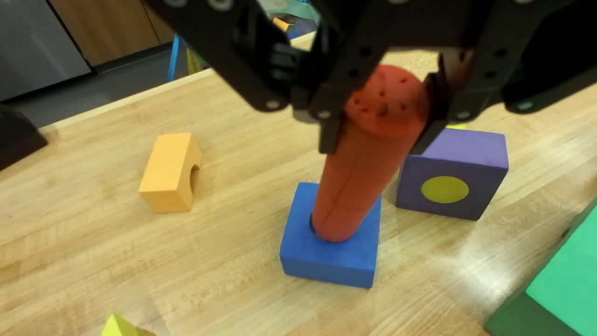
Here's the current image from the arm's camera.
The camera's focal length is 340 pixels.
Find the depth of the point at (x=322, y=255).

About 15.9 cm

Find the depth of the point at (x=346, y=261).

About 15.6 cm

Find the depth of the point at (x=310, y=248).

About 16.3 cm

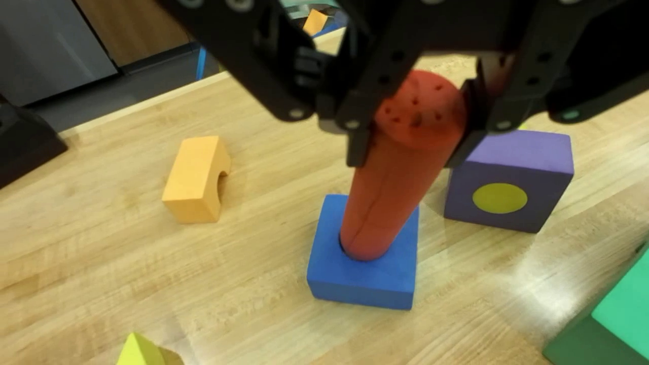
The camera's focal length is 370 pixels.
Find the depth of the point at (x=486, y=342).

About 15.6 cm

